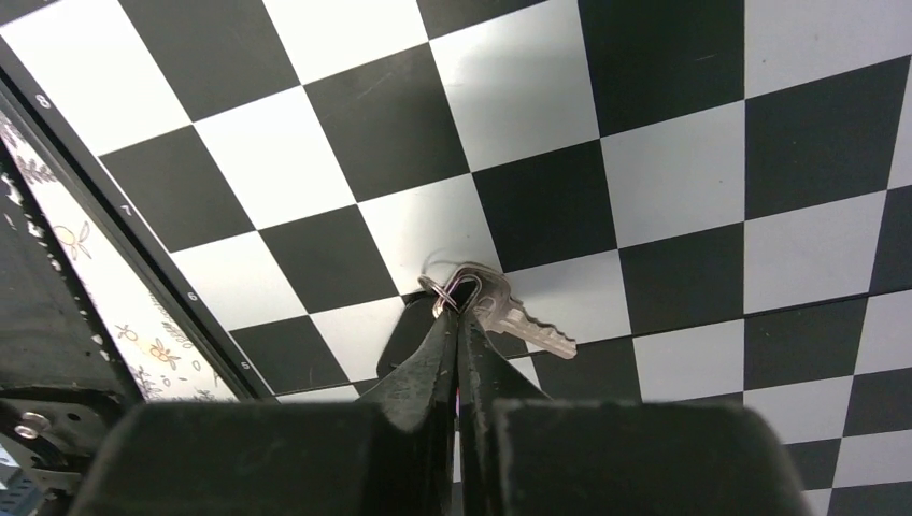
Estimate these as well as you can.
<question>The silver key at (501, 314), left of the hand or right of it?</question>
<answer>right</answer>
